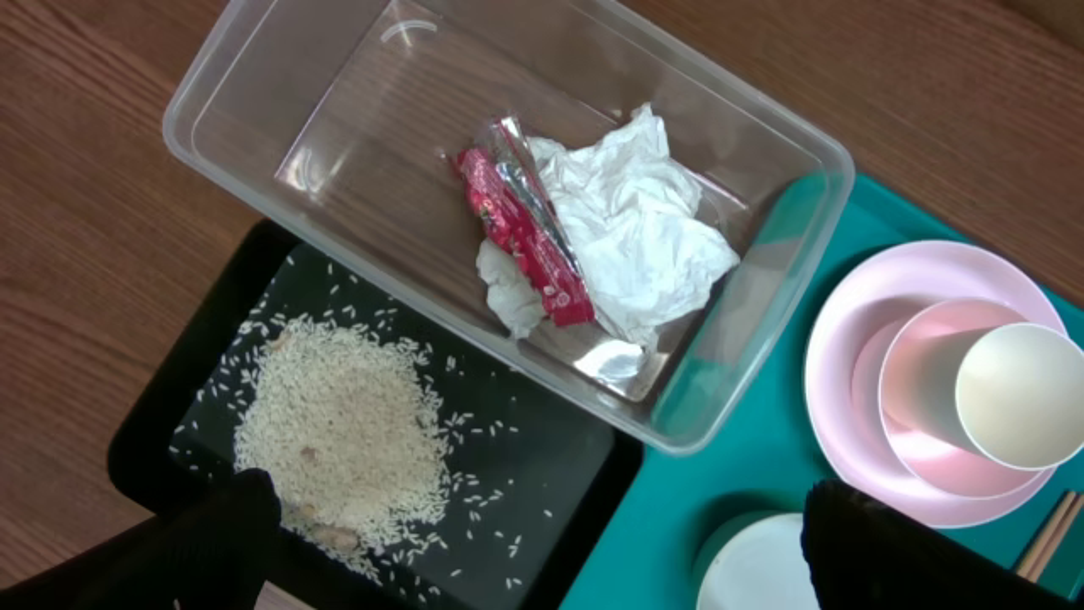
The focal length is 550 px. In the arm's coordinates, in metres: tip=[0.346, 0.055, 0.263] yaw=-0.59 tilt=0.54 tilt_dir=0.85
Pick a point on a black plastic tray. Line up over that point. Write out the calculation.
Black plastic tray: pixel (559, 492)
Spot straight below the gripper: (511, 389)
Gap right in the picture ~ 0.032 m
Gap up in the picture ~ -0.068 m
Picture right, in the arm's axes = (cos(yaw), sin(yaw)) = (cos(-0.59), sin(-0.59)) = (0.831, -0.556)
Picture up, in the arm's axes = (-sin(yaw), cos(yaw)) = (0.556, 0.831)
Move = gap right * picture right + gap up * picture up = 0.032 * (0.831, -0.556) + (-0.068) * (0.556, 0.831) = (-0.011, -0.074) m
New position = tip + move = (0.346, 0.055) + (-0.011, -0.074) = (0.335, -0.019) m
Length of the move = sqrt((-0.011)**2 + (-0.074)**2) = 0.075 m
Lined up already (within 0.02 m)? 0.075 >= 0.02, so no
